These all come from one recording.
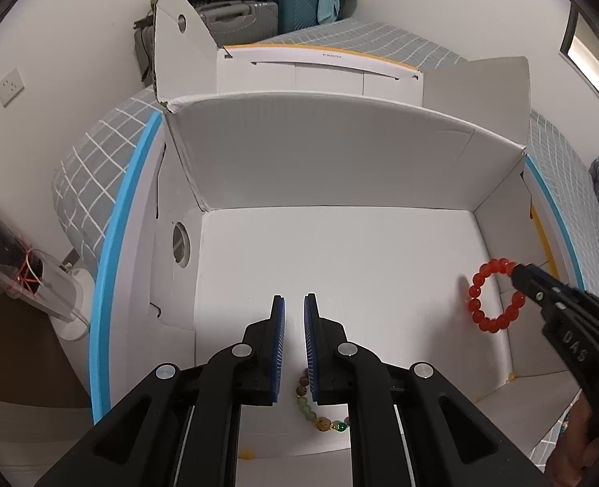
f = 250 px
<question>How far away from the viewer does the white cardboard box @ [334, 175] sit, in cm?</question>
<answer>20.1 cm</answer>
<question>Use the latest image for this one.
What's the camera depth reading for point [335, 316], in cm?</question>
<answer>19.3 cm</answer>
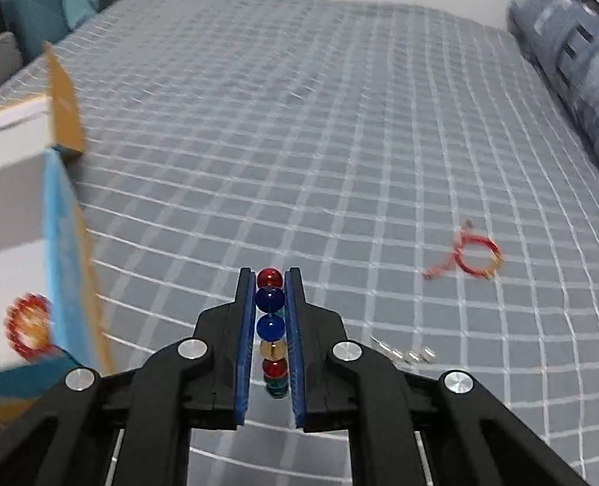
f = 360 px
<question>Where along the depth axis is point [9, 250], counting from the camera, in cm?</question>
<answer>34.9 cm</answer>
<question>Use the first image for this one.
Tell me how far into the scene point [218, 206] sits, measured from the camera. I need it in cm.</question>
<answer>22.0 cm</answer>
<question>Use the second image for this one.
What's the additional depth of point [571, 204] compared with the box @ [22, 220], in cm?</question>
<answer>13.1 cm</answer>
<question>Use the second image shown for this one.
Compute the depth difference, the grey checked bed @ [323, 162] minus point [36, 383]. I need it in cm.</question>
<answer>30.9 cm</answer>
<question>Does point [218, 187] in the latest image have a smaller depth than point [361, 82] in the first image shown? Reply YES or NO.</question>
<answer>NO</answer>
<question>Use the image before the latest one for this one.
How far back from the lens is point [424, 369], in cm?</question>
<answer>6.1 cm</answer>
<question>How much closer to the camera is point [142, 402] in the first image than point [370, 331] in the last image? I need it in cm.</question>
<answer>28.6 cm</answer>
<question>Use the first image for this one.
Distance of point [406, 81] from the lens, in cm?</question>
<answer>32.6 cm</answer>
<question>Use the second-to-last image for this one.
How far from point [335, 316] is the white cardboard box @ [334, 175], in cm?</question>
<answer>11.7 cm</answer>
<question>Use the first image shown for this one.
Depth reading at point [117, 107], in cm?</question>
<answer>31.8 cm</answer>
